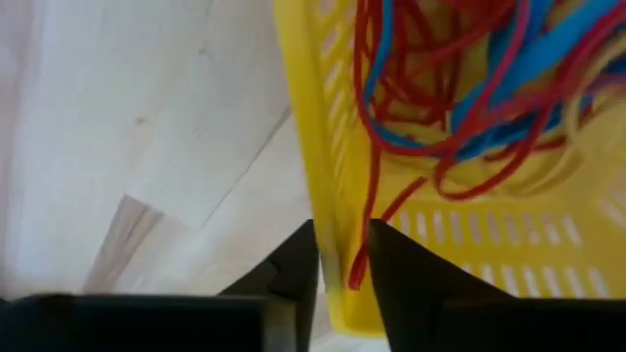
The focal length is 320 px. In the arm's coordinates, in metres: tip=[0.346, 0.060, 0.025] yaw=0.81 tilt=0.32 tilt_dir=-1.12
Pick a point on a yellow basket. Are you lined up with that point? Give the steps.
Yellow basket: pixel (538, 242)
Spot straight below the gripper: (344, 231)
Gap right in the image ≈ 0.075 m
Gap up in the image ≈ -0.014 m
Image right, in the arm's axes = (cos(yaw), sin(yaw)) = (cos(0.81), sin(0.81)) = (0.689, 0.724)
Image up, in the arm's axes = (-sin(yaw), cos(yaw)) = (-0.724, 0.689)
Move = gap right · image right + gap up · image up = 0.075 · (0.689, 0.724) + (-0.014) · (-0.724, 0.689) = (0.062, 0.045) m
Goal = tip + move = (0.346, 0.060) + (0.062, 0.045) = (0.408, 0.105) m
Length of the move = √(0.062² + 0.045²) = 0.077 m
Lined up (within 0.02 m)? 0.077 ≥ 0.02, so no
